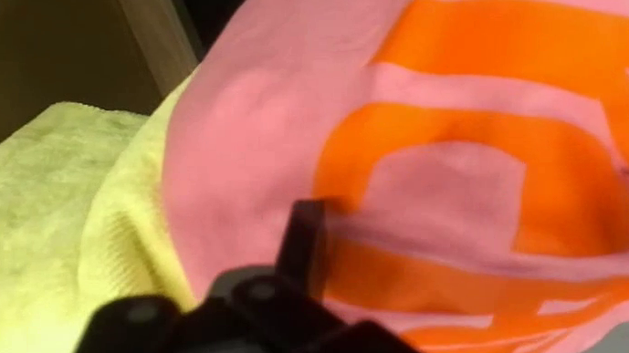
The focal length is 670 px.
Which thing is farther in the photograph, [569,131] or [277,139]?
[277,139]

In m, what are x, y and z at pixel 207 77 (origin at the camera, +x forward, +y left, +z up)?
(0.200, 0.031, 0.029)

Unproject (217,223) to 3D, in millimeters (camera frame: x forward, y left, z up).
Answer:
(179, 25, -12)

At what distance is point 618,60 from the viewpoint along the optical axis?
14.3 cm

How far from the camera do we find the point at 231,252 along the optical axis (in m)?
0.176

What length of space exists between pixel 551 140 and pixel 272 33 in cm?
8.9

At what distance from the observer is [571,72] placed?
0.145m

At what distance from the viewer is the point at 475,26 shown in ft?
0.508

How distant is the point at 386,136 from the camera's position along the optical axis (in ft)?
0.511

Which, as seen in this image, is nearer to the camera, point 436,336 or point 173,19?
point 436,336

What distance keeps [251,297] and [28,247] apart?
13.2 cm

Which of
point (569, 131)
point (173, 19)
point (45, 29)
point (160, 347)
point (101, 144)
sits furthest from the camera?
point (173, 19)

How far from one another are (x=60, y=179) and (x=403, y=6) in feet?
0.540

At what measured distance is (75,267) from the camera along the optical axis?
19.7 cm

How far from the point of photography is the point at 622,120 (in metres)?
0.143

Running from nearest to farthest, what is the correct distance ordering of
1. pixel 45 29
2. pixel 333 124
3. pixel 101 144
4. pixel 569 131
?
pixel 569 131
pixel 333 124
pixel 101 144
pixel 45 29

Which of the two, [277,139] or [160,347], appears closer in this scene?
[160,347]

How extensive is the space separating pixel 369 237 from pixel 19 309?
10.9 cm

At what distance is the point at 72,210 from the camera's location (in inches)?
9.21

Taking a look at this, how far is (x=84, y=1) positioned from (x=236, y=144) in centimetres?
34.1

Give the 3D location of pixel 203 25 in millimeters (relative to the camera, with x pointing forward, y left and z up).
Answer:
(1254, 205, 283)

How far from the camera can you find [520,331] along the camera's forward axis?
0.494 feet

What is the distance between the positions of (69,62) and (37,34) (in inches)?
1.22
